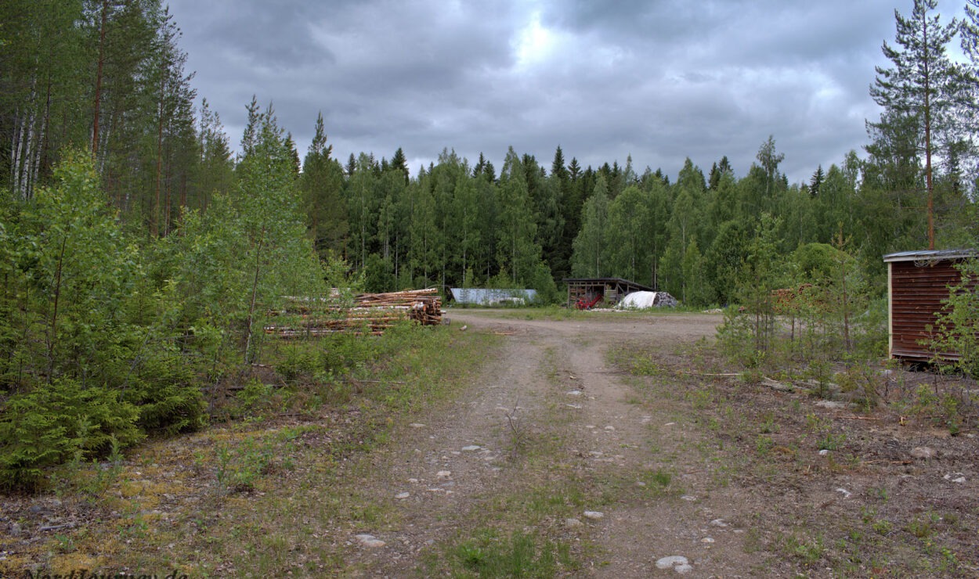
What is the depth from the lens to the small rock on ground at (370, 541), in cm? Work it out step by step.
Edge pixels: (355, 536), (385, 544)
True size across the line of sight ≈ 23.2 cm
Apparent size = √((385 − 355)² + (544 − 536)²) = 31 px
Focal length ≈ 530 px
Distance = focal length × true size ÷ apparent size = 530 × 23.2 ÷ 31 = 396.6 cm
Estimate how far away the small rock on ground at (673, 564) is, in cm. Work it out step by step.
Edge pixels: (655, 562), (691, 567)
True size across the line of sight ≈ 25.6 cm
Apparent size = √((691 − 655)² + (567 − 562)²) = 36 px
Distance = focal length × true size ÷ apparent size = 530 × 25.6 ÷ 36 = 376.9 cm
